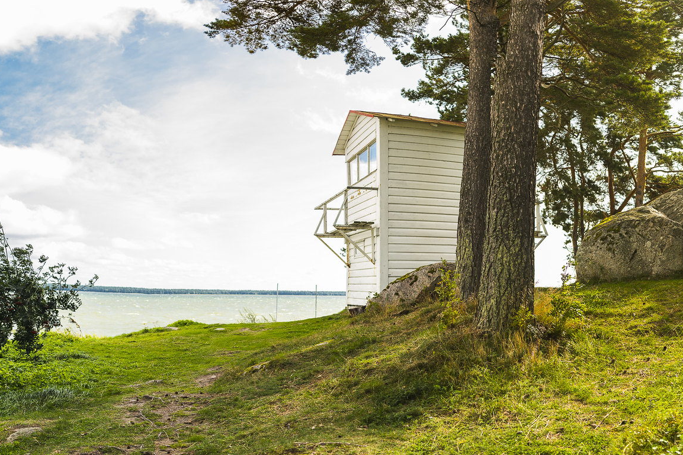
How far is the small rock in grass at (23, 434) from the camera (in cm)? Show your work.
Edges: (5, 440), (41, 427)
Physical span ≈ 36.2 cm
Span in pixels = sqrt((41 - 5)^2 + (440 - 427)^2) = 38 px
Focal length ≈ 570 px
Depth = focal length * physical span / span in pixels = 570 * 36.2 / 38 = 543.0 cm
